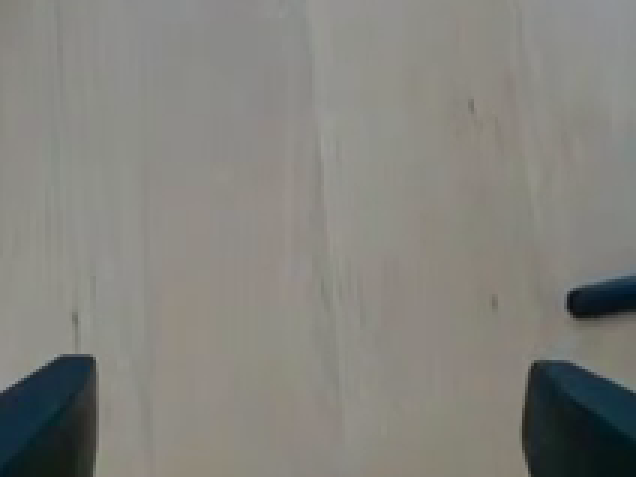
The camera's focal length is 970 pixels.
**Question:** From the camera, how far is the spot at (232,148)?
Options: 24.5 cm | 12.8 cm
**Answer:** 24.5 cm

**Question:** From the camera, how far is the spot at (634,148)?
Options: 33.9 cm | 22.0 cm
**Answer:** 22.0 cm

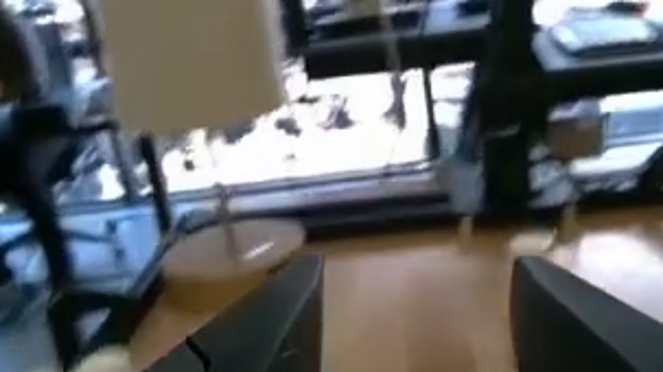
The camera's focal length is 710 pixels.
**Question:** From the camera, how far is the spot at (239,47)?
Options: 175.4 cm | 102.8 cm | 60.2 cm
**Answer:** 60.2 cm

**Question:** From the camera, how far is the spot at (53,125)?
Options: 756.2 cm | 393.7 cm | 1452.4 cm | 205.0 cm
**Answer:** 205.0 cm

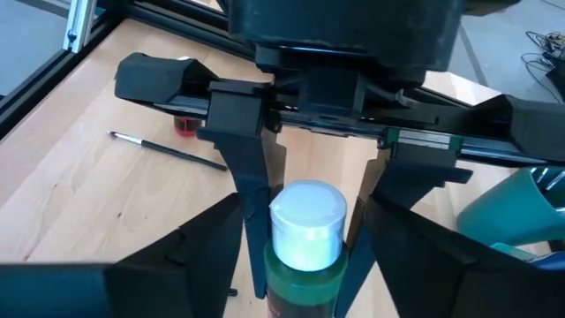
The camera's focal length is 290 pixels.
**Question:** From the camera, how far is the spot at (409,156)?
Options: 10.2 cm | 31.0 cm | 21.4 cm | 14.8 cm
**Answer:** 10.2 cm

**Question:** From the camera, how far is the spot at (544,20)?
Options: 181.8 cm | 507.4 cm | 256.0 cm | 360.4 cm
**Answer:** 360.4 cm

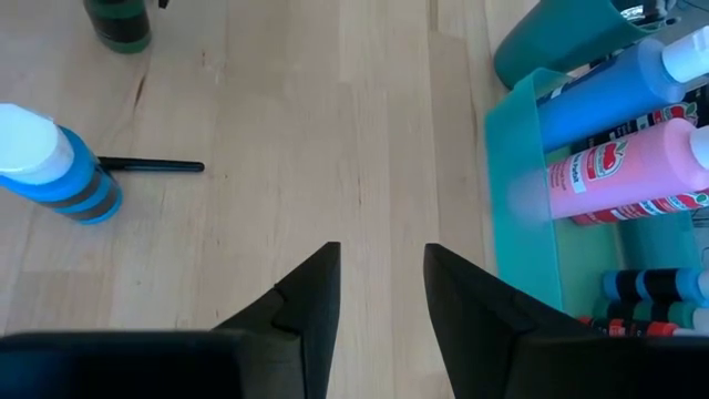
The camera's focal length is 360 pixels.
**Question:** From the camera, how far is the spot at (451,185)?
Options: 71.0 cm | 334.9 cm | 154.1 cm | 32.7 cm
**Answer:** 32.7 cm

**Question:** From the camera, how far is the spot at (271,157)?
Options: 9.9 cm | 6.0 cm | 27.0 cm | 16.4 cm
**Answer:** 27.0 cm

